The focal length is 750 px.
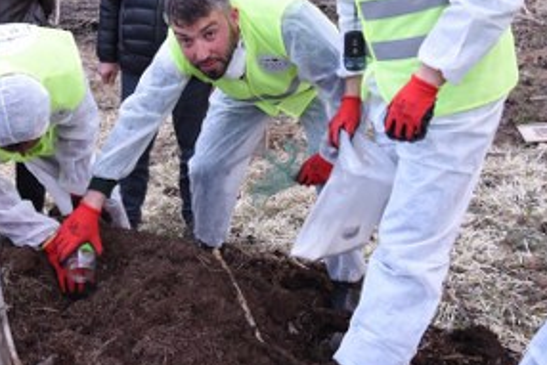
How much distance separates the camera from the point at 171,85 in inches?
125

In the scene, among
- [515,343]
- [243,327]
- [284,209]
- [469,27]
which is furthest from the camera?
[284,209]

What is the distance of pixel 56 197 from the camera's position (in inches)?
135

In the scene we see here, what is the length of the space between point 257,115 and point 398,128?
136cm

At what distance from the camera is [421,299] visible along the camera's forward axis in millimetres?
2505

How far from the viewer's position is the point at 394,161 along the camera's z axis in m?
2.90

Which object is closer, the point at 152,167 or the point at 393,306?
the point at 393,306

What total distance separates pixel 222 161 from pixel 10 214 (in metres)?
1.17

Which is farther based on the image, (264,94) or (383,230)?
(264,94)

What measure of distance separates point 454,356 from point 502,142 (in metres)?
3.35

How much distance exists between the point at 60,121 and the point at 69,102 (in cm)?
18

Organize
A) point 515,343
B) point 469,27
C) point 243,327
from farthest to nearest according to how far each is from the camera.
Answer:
1. point 515,343
2. point 243,327
3. point 469,27

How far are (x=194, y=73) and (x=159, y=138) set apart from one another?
3.23m

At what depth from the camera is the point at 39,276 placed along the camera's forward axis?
2985 mm

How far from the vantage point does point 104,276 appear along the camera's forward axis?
308 centimetres

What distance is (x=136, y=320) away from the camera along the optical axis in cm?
272

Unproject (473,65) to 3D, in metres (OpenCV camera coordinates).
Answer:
(0.62, -0.37, 2.48)

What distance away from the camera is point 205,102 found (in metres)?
4.32

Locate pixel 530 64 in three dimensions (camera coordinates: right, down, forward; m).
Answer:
(2.52, -1.20, 7.94)

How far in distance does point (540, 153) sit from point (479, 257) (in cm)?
179

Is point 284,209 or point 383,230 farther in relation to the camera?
point 284,209

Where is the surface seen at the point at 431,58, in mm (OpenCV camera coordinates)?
(472, -381, 2378)

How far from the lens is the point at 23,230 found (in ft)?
9.91
